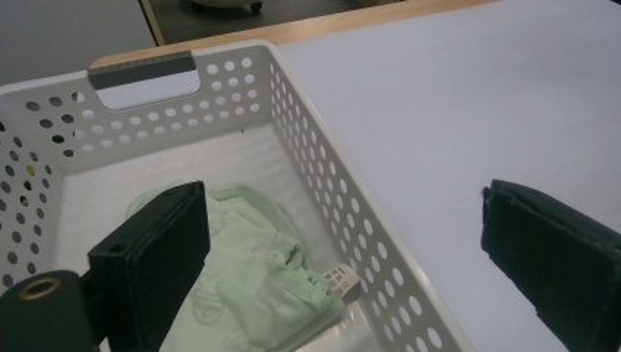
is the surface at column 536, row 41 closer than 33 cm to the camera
No.
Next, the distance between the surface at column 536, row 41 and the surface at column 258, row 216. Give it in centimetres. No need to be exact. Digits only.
46
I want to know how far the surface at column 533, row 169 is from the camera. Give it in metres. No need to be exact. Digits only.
0.29
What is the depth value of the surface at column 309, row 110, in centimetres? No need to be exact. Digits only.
21
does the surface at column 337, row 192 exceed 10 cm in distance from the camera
Yes.
